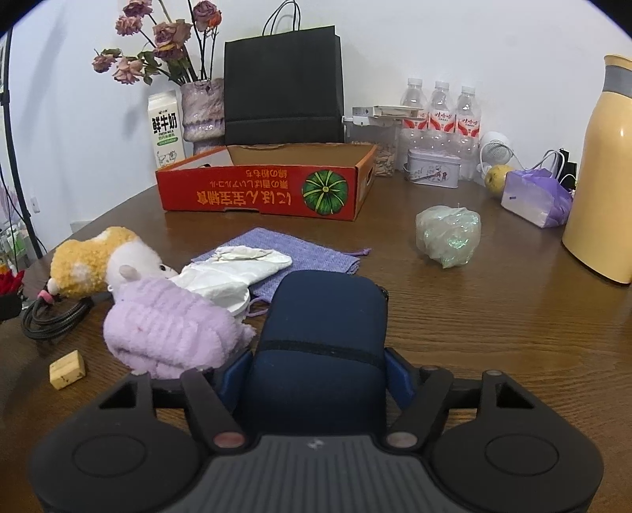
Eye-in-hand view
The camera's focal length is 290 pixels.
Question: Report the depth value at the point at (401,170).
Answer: 58 centimeters

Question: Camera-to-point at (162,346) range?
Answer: 14 centimeters

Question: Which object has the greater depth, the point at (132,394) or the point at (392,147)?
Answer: the point at (392,147)

